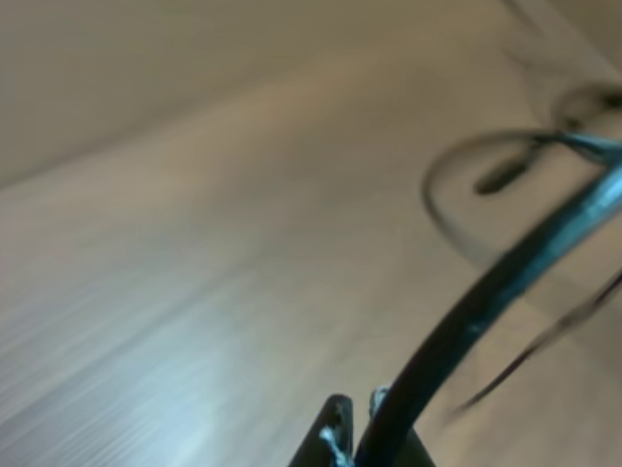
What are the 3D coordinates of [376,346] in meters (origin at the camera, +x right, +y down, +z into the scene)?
(0.063, 0.106, 0.492)

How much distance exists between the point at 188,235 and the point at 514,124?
0.481m

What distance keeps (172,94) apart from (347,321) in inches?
11.14

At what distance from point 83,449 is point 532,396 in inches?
16.04

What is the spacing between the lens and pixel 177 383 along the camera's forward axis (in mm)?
427

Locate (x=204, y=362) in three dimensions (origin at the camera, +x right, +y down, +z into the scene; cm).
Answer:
(-8.5, 10.5, 44.1)

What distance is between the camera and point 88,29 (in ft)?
1.813

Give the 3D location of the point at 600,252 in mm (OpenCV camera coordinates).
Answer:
(378, 24, 650)

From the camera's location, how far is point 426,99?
0.679 m

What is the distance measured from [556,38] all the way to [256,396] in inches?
30.91

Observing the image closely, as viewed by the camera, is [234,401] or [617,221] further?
[617,221]

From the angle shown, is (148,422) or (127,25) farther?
(127,25)

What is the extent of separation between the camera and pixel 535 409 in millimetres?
511

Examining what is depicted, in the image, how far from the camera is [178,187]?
1.671 feet

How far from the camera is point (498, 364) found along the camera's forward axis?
1.715 feet

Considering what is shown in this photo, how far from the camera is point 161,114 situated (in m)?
0.538

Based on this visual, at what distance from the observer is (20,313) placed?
419 millimetres

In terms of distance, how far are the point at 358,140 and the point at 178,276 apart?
10.31 inches

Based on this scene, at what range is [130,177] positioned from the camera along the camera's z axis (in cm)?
50.0

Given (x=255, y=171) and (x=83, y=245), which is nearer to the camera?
(x=83, y=245)

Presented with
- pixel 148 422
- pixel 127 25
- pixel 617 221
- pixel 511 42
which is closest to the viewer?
pixel 148 422

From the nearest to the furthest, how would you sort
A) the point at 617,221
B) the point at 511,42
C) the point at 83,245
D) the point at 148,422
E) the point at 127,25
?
the point at 148,422 < the point at 83,245 < the point at 127,25 < the point at 617,221 < the point at 511,42

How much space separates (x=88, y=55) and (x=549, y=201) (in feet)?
1.837
